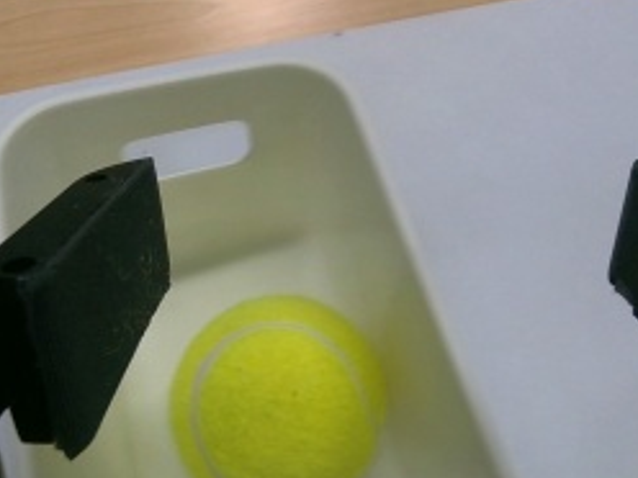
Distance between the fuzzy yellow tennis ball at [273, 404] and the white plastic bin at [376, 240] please Around 5.4 centimetres, point to point.
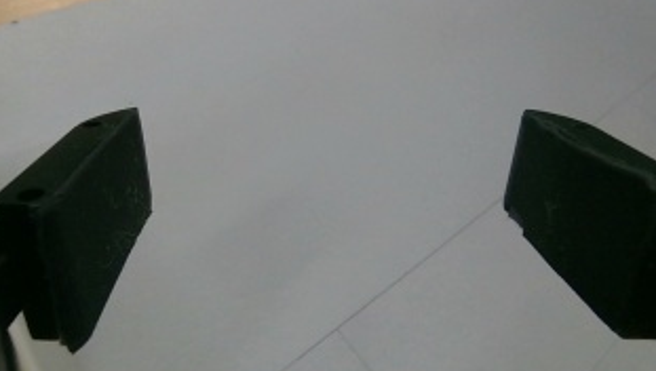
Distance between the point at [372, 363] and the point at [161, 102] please Around 20.1 centimetres, point to point.
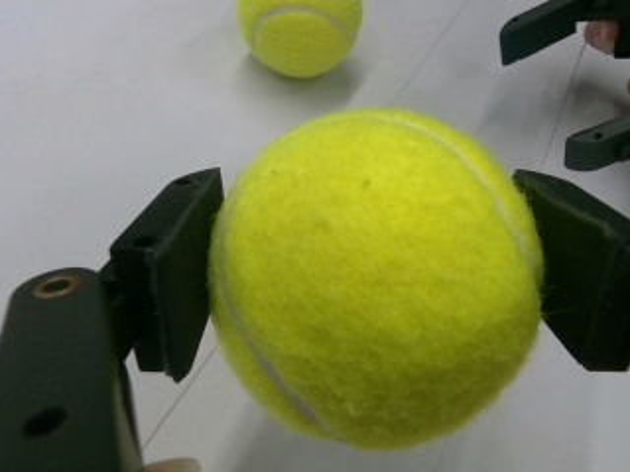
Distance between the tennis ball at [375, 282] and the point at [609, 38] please Around 24.7 centimetres, point to point.
